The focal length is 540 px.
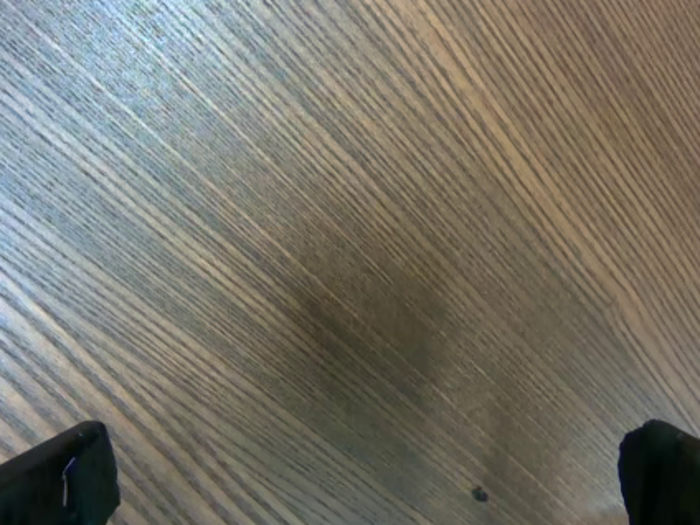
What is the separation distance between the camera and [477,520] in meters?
0.186

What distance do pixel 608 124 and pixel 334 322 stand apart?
0.109m

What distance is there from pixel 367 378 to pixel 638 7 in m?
0.146

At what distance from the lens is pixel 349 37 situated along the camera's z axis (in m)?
0.151

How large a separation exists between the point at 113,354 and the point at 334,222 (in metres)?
0.073

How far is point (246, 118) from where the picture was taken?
0.149m

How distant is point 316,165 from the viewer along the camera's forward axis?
0.509 ft

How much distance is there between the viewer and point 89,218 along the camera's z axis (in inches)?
5.77

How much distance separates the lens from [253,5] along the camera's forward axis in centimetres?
14.5

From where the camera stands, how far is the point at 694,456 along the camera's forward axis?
0.252 feet

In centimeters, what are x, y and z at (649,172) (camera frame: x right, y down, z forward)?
(10.1, -3.0, 17.5)

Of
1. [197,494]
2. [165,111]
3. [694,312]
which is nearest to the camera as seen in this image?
[165,111]

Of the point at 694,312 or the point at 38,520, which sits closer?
the point at 38,520

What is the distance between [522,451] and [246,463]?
0.094 metres

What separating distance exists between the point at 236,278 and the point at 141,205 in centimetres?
3.2

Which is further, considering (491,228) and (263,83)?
(491,228)

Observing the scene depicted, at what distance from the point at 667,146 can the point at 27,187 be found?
0.640 ft

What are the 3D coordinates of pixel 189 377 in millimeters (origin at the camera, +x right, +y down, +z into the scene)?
(-47, 33, 159)

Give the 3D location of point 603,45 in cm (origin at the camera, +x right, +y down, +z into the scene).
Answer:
(8.0, -6.9, 16.4)

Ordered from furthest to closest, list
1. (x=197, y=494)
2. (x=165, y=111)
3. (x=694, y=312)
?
(x=694, y=312)
(x=197, y=494)
(x=165, y=111)

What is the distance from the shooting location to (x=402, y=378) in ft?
0.562

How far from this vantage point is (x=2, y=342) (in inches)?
5.83
